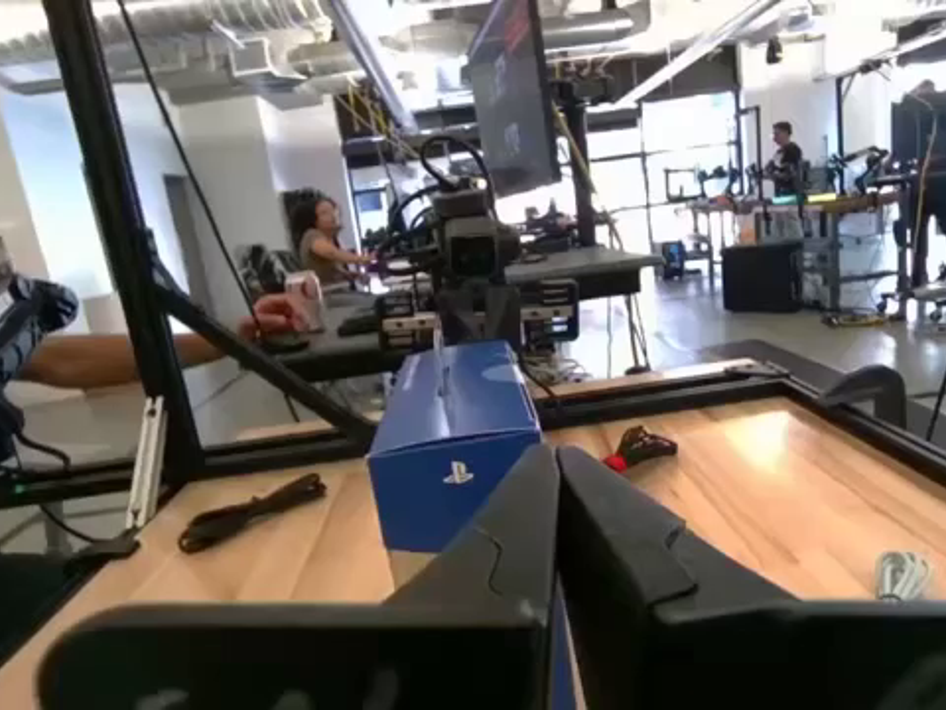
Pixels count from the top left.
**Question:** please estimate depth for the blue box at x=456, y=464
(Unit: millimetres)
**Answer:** Roughly 234 mm.

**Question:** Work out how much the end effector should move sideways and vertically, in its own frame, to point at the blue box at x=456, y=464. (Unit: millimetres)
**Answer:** Left by 26 mm, then down by 62 mm.

